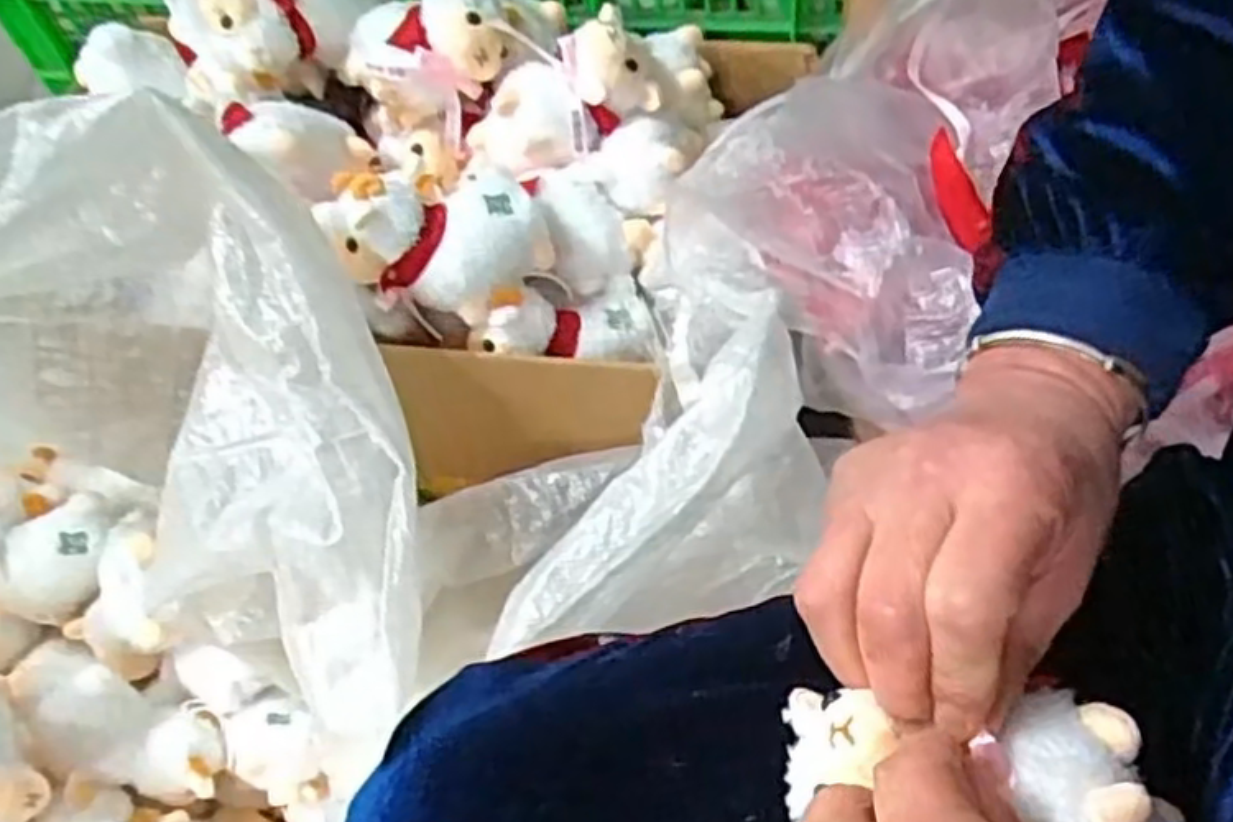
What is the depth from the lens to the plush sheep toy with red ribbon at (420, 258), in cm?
60.7
